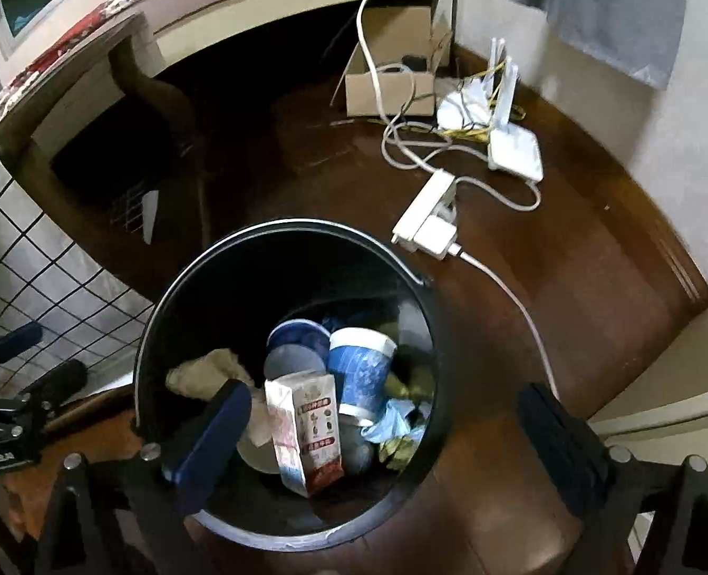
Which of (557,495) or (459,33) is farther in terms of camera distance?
(459,33)

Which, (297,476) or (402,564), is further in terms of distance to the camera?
(402,564)

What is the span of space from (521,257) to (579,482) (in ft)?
1.53

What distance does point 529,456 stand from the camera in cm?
33.7

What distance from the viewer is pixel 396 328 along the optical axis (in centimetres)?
31.7

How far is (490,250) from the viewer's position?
0.48 metres

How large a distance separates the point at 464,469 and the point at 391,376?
159 mm

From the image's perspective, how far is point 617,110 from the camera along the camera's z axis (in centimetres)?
37.6

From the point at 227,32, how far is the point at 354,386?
2.438ft

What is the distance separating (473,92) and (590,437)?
31.05 inches

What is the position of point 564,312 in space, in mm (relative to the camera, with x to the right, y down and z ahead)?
(316, 37, 413)

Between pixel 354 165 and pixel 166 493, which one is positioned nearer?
pixel 166 493

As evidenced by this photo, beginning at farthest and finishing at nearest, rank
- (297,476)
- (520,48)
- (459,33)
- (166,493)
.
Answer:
1. (459,33)
2. (520,48)
3. (297,476)
4. (166,493)

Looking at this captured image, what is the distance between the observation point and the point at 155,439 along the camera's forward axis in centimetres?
18.7

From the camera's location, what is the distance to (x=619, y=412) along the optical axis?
260mm

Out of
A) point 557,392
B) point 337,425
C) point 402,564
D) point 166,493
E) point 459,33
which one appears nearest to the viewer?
point 166,493

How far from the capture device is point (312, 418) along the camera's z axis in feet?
0.86

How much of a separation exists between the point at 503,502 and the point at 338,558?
0.748 ft

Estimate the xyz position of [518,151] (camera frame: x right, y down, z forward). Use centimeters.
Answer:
(30.8, -26.2, 52.0)

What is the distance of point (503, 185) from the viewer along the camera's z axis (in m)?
0.53

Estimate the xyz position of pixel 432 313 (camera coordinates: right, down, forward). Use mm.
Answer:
(48, 16, 196)

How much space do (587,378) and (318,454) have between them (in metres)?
0.38

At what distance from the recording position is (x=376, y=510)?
0.476 ft
